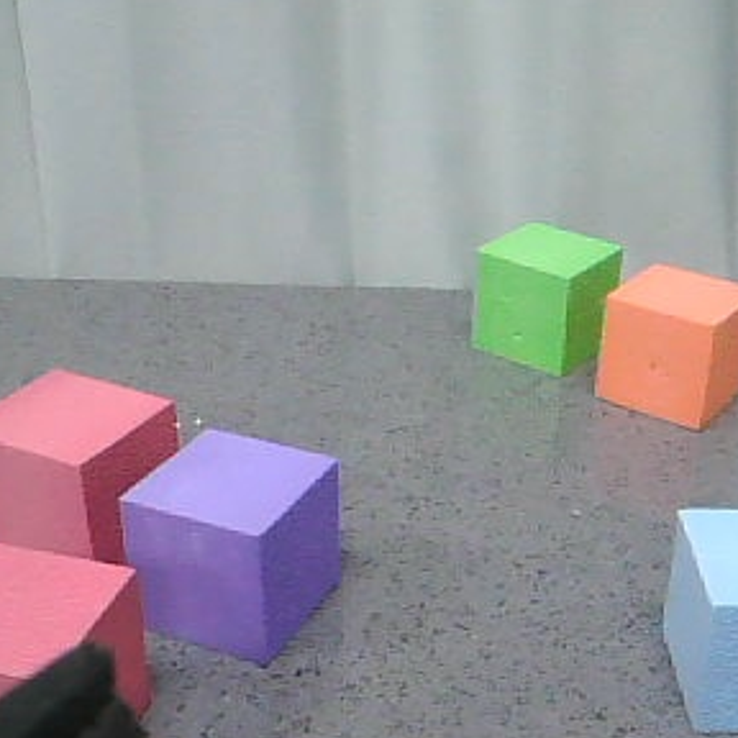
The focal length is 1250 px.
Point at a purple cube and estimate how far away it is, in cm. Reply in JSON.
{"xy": [234, 521], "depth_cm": 45.6}
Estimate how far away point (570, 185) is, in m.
0.772
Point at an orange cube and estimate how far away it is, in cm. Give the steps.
Location: (677, 334)
Endpoints: (661, 417), (690, 271)
Apparent span = √((690 - 661)² + (417 - 271)²) = 149 px
Real span ≈ 8.0 cm
Distance = focal length × real span / apparent span = 1250 × 8.0 / 149 = 67.1 cm
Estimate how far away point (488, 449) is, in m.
0.625
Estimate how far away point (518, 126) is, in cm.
75.6
